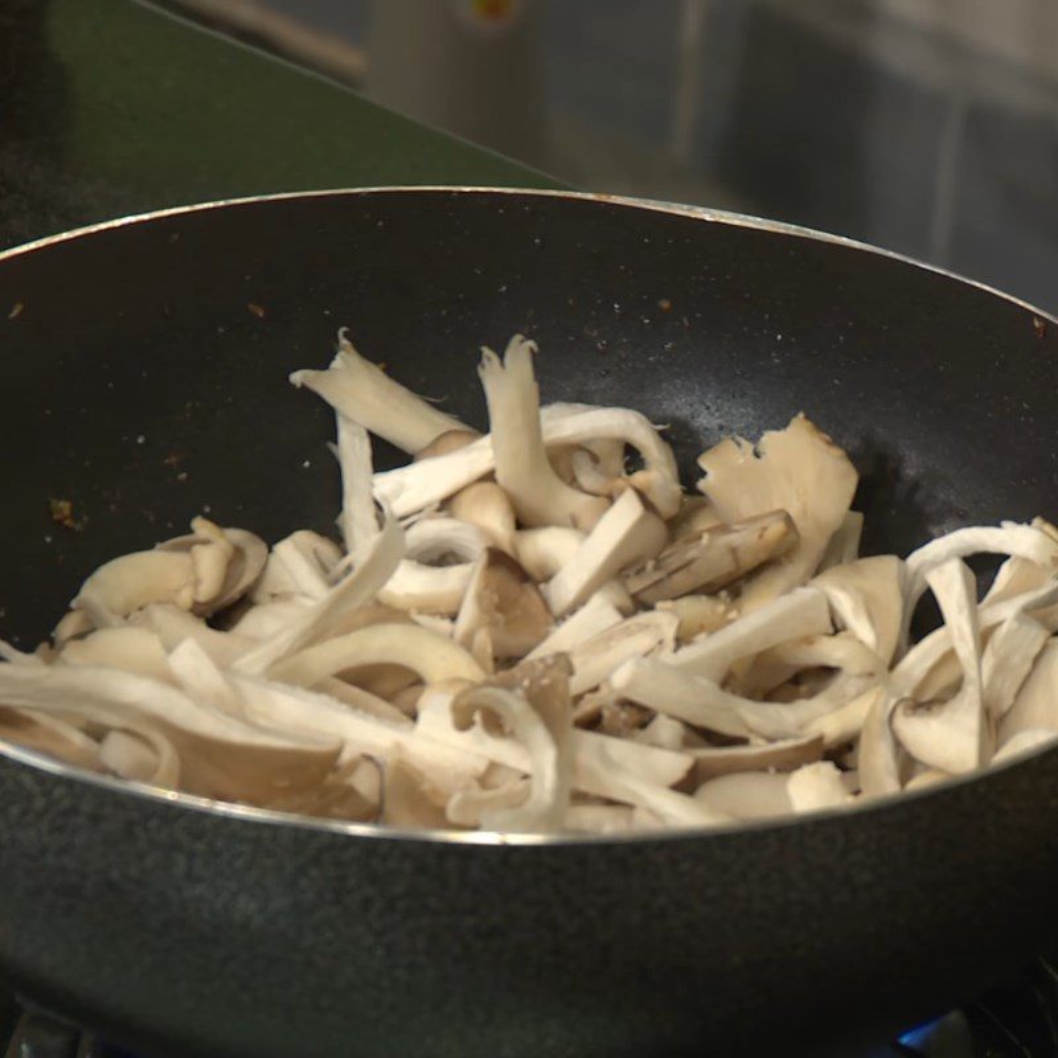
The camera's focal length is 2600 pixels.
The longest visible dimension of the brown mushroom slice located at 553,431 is 7.2 centimeters.
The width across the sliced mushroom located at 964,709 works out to 1.7 centimeters.
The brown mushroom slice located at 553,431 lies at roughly 63.8 centimeters from the camera.
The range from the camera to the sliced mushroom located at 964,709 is 53.4 centimeters.
